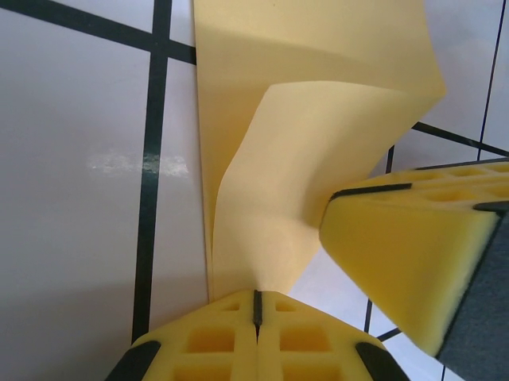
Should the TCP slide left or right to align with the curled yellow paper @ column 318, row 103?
right
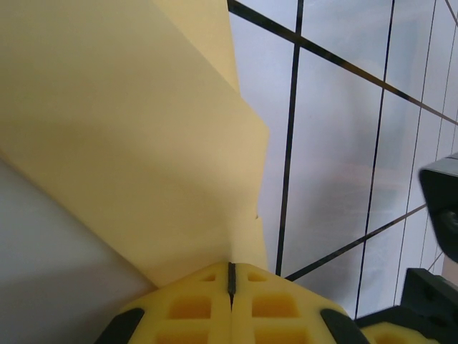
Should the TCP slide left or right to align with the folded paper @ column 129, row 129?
left
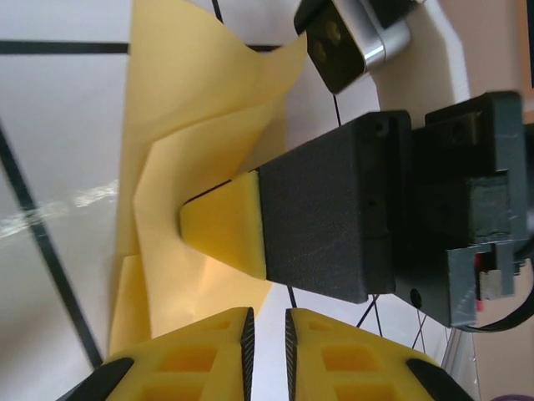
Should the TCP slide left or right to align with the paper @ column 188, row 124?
left
